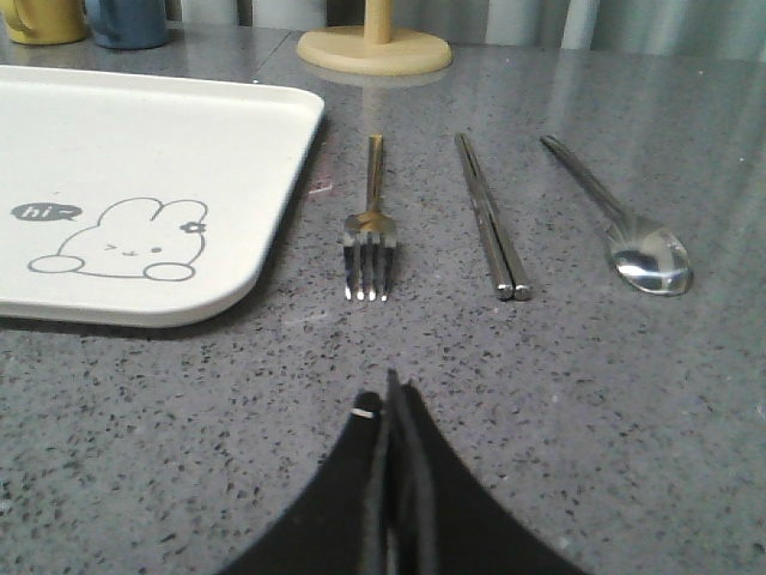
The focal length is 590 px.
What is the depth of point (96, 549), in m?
0.15
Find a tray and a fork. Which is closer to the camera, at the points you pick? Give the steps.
Tray: pixel (147, 185), depth ~ 31.1 cm
Fork: pixel (368, 230), depth ~ 25.5 cm
Compare the depths: 25.5 < 31.1
Closer: fork
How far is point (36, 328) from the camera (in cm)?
21.4
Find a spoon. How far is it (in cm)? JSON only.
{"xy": [648, 254], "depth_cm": 26.9}
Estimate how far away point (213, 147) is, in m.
0.36
